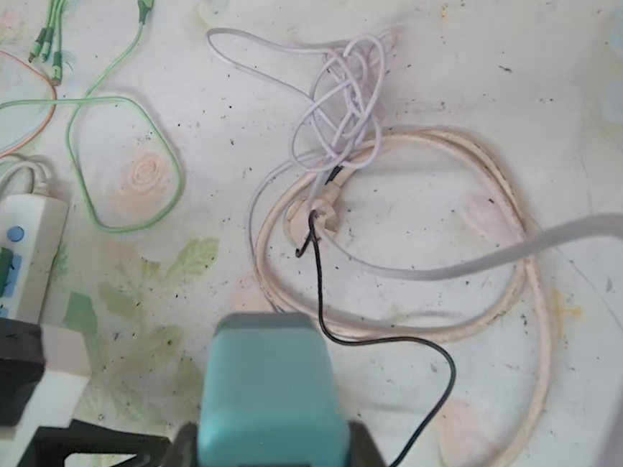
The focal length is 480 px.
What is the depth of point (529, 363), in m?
0.29
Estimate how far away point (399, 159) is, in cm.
34.8
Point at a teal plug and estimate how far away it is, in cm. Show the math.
Position in the image: (275, 432)
Endpoints: (197, 446), (348, 446)
Span in the image = 348 - 197 = 151 px
Physical span: about 2.5 cm
Distance from the camera = focal length * physical span / span in the image = 480 * 2.5 / 151 = 7.9 cm
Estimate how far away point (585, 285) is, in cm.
28.6
